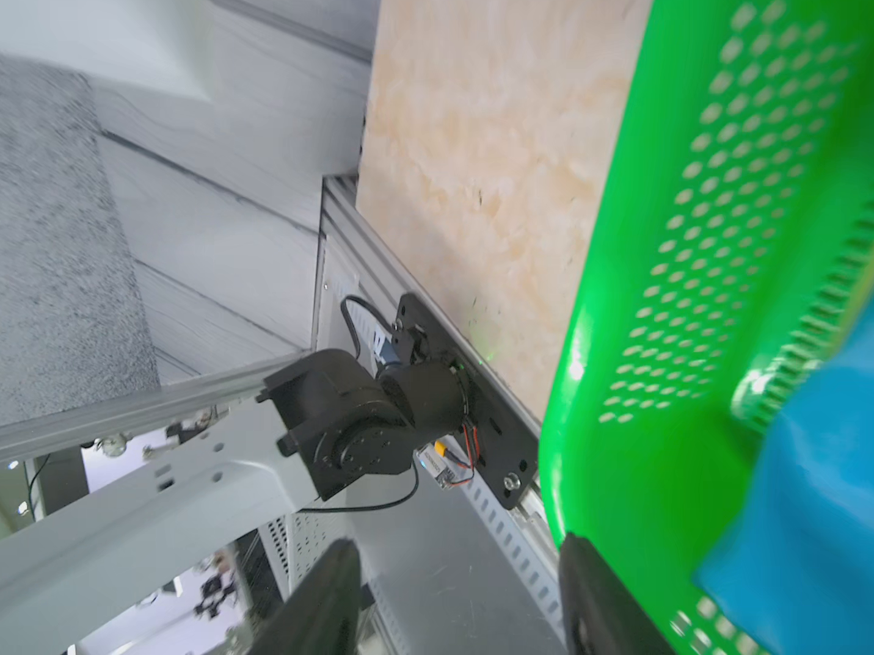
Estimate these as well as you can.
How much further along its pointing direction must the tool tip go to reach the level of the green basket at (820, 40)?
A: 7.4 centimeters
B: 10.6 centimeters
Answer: A
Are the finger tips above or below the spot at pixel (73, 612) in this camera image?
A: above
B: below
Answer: A
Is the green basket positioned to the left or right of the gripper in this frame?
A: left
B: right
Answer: B
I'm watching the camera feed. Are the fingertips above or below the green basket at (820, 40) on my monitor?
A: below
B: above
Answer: A
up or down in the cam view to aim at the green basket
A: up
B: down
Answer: A
